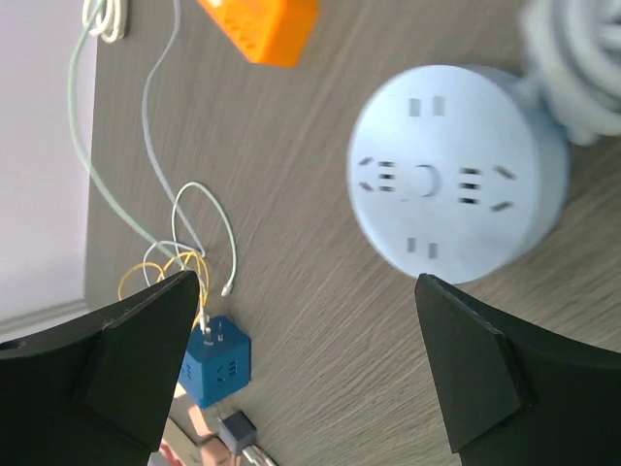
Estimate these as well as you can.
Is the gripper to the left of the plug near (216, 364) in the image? no
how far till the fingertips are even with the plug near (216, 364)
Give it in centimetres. The remaining forward travel before the fingers are even with the plug near (216, 364) is 5.4 centimeters.
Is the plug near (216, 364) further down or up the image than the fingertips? In the image, the plug near (216, 364) appears further down.
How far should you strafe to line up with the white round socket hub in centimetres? Compared with the fingertips, the white round socket hub sits off to the side by 6.5 centimeters to the right.
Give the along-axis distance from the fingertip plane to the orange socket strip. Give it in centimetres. For the fingertips to be even with the orange socket strip, the arm must advance 16.3 centimeters.
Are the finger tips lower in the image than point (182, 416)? No.
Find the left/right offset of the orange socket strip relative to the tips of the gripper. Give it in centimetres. In the left-right direction, the orange socket strip is displaced from the claw by 2.5 centimeters to the left.
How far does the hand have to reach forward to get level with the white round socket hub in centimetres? Along the gripper's pointing direction, the white round socket hub lies ahead of the fingertips by 4.0 centimeters.
